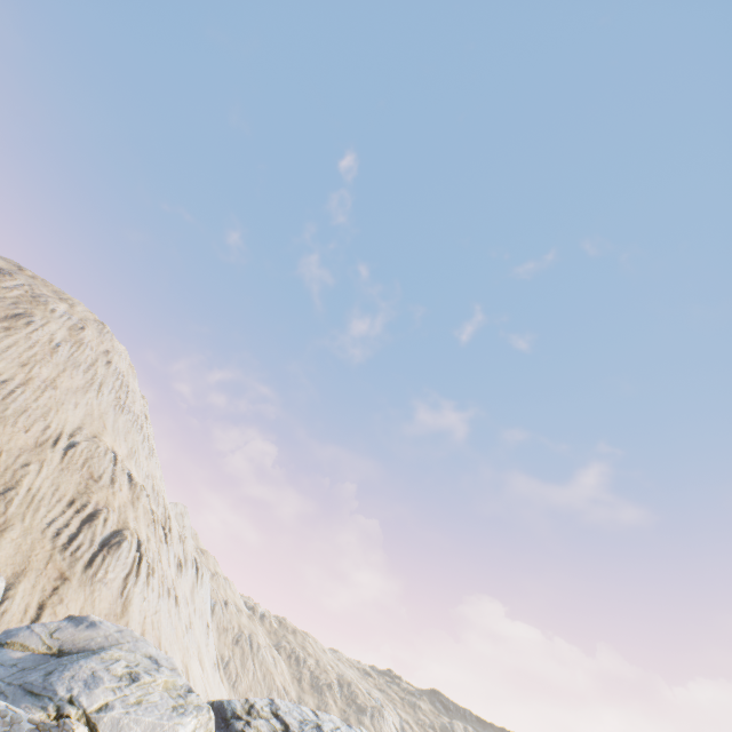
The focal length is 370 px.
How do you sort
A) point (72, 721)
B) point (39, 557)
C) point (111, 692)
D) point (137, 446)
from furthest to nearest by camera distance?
point (137, 446), point (39, 557), point (111, 692), point (72, 721)

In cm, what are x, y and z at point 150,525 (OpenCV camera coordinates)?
(-2883, 2133, 4894)

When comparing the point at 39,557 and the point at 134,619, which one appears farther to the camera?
the point at 134,619

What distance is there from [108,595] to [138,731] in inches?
1093

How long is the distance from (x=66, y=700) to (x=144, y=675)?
10.3 feet

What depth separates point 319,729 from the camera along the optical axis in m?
19.7

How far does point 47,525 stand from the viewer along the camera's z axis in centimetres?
3434

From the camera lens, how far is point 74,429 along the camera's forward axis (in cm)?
5009

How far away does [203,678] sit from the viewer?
47.4 meters

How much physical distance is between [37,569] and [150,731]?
26.1 meters

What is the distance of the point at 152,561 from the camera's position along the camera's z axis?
1729 inches

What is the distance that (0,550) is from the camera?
28.8m

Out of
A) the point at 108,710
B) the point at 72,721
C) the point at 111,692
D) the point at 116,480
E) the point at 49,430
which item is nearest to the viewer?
the point at 72,721

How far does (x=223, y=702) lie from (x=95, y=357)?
6673 centimetres

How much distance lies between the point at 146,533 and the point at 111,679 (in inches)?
1521

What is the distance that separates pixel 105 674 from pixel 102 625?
525 centimetres

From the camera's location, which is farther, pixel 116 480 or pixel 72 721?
pixel 116 480

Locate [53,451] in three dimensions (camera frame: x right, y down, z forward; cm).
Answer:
(-3640, 992, 4259)

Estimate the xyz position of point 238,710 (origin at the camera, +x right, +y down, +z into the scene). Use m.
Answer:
(-6.26, 16.92, 17.95)

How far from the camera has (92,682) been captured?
13.5 m

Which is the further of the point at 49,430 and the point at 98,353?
the point at 98,353

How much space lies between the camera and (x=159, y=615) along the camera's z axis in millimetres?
40062

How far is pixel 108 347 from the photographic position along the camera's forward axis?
240 feet
